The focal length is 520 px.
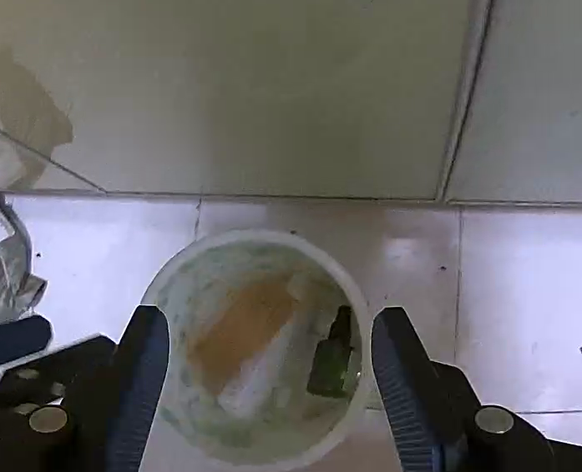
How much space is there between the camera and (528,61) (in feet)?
0.750

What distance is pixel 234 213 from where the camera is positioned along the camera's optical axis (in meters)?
0.553

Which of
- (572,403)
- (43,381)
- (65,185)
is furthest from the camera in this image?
(65,185)

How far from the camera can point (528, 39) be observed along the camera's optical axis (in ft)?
0.688

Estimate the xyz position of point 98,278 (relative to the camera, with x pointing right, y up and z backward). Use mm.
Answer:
(-225, -52, -574)

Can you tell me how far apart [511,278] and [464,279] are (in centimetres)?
4.9

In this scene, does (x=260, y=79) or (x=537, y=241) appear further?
(x=537, y=241)

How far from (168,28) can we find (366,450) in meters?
0.424

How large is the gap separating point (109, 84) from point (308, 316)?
297mm

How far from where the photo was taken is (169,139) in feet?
1.221

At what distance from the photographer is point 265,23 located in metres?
0.218

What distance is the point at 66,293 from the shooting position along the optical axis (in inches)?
22.84

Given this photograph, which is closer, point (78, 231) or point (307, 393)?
point (307, 393)

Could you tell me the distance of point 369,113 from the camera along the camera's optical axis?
0.308 metres

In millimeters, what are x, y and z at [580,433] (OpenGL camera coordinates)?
(295, -205, -436)

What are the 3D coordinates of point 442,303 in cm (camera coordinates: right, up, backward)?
(15.0, -6.9, -49.2)

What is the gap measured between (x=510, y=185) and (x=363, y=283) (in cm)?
17.3

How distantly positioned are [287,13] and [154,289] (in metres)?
0.235

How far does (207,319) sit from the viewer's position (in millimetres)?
464

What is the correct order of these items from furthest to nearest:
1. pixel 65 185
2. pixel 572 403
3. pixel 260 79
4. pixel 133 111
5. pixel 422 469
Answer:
pixel 65 185 > pixel 572 403 > pixel 133 111 > pixel 260 79 > pixel 422 469

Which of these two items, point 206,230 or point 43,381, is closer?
point 43,381

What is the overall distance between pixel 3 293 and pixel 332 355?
403 millimetres

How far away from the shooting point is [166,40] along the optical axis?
23.5cm
